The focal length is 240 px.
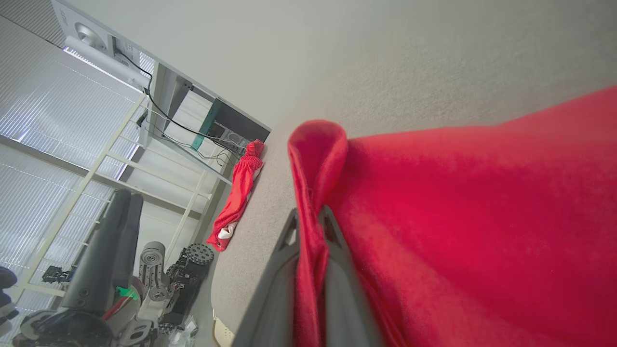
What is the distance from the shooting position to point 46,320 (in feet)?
0.44

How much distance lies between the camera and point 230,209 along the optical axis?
1.609 feet

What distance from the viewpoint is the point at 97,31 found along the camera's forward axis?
0.85m

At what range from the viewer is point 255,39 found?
73.5 cm

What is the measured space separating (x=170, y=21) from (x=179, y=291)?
1769 millimetres

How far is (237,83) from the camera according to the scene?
90.3cm

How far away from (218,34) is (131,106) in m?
1.75

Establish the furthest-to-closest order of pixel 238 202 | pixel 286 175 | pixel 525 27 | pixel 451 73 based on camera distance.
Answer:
pixel 238 202
pixel 286 175
pixel 451 73
pixel 525 27

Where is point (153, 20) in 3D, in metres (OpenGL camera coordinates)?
(-0.486, 0.483, -0.732)

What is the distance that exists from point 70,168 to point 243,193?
82.61 inches

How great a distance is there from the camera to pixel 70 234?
170.8 cm

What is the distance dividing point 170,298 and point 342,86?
1986mm

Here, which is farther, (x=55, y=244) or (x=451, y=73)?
(x=55, y=244)

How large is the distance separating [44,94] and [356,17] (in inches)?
94.60

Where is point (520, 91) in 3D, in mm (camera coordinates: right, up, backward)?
(136, 52, -146)

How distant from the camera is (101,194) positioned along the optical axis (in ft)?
6.02

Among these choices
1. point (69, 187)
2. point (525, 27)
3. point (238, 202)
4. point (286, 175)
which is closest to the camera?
point (525, 27)

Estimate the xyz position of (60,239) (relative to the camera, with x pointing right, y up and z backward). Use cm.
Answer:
(-180.7, -49.0, -167.1)

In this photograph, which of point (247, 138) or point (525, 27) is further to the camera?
point (247, 138)

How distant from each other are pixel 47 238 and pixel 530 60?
8.392 ft

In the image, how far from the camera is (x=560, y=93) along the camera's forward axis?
0.13m

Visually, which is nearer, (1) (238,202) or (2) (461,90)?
(2) (461,90)

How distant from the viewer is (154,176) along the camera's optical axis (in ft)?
6.72
